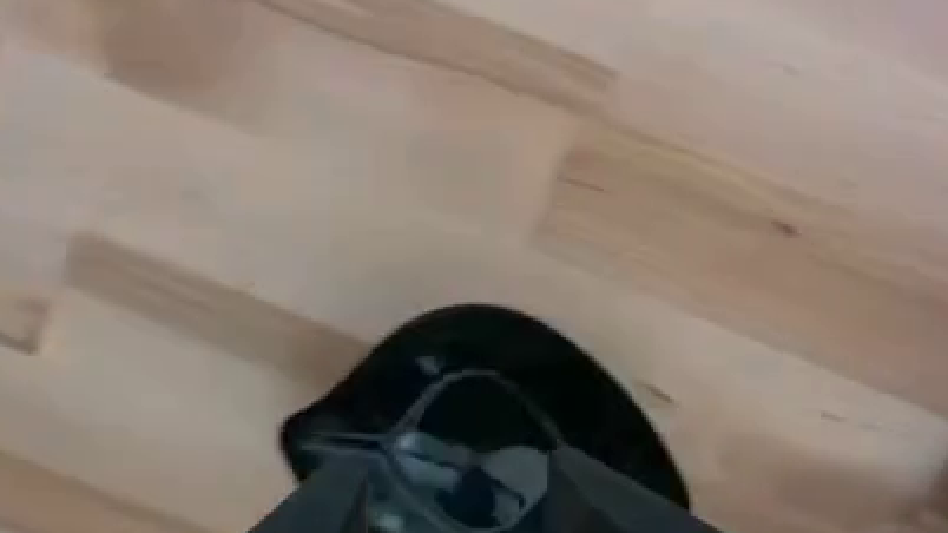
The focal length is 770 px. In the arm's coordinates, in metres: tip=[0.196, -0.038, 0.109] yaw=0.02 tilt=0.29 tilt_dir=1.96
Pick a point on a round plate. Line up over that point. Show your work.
Round plate: pixel (475, 472)
Going straight down, the gripper lands at: (481, 394)
Gap right in the image: about -0.001 m
Gap up in the image: about -0.023 m
Image right, in the arm's axes = (cos(yaw), sin(yaw)) = (cos(0.02), sin(0.02)) = (1.000, 0.020)
Image up, in the arm's axes = (-sin(yaw), cos(yaw)) = (-0.020, 1.000)
Move = gap right * image right + gap up * image up = -0.001 * (1.000, 0.020) + (-0.023) * (-0.020, 1.000) = (-0.001, -0.023) m
New position = tip + move = (0.196, -0.038) + (-0.001, -0.023) = (0.195, -0.061) m
Distance to move = sqrt((-0.001)^2 + (-0.023)^2) = 0.023 m
Lined up before the move (within 0.02 m)? 0.023 >= 0.02, so no
